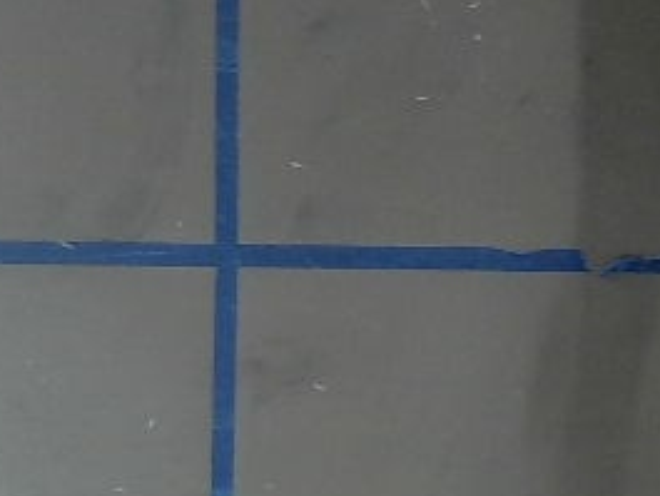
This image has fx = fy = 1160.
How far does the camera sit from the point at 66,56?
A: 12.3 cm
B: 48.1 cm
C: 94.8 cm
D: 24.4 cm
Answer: B
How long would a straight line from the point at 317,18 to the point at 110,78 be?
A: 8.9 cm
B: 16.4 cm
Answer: A
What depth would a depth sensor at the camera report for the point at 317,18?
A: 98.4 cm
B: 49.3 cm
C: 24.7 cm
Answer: B
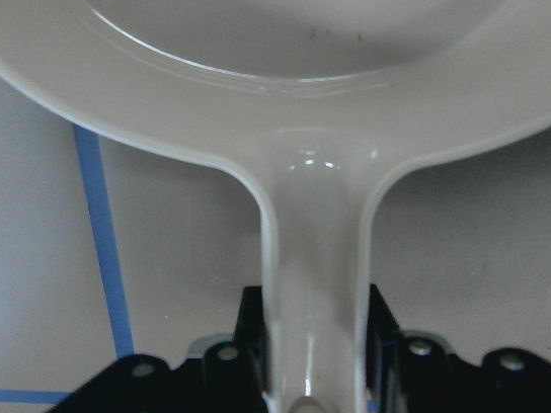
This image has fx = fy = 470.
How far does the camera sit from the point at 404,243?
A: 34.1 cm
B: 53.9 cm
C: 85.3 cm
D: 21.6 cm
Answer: D
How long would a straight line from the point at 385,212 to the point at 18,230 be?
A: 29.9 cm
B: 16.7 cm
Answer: B
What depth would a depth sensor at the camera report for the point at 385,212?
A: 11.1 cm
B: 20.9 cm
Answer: B
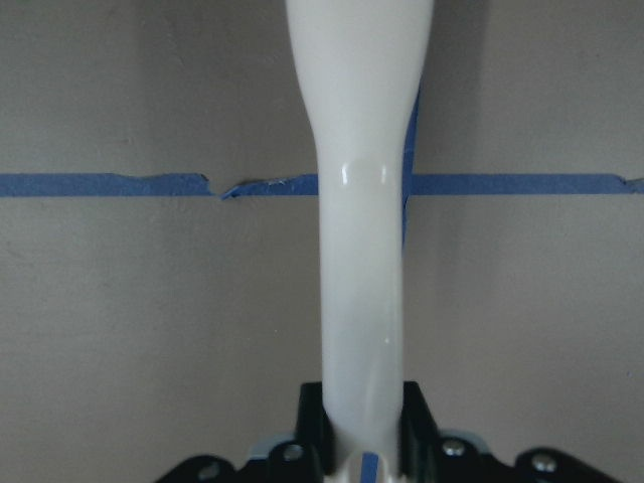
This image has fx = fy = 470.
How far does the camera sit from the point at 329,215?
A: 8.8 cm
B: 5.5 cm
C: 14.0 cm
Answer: C
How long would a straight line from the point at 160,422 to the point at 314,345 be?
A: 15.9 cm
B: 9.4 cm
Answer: B
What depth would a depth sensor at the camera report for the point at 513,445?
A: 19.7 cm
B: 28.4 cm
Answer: B
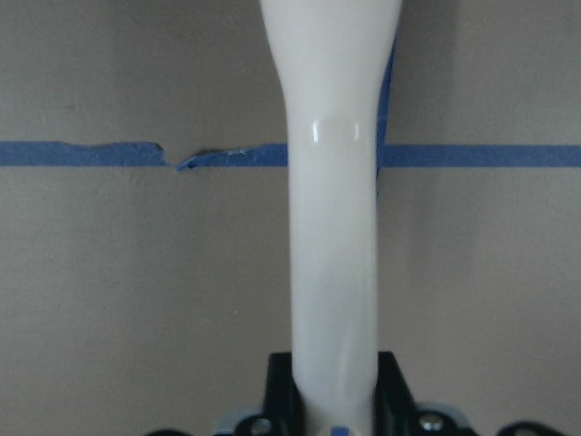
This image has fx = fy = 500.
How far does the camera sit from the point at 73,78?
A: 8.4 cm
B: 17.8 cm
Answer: B
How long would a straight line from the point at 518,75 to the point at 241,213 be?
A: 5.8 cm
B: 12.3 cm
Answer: B
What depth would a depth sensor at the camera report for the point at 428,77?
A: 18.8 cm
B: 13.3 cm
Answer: A
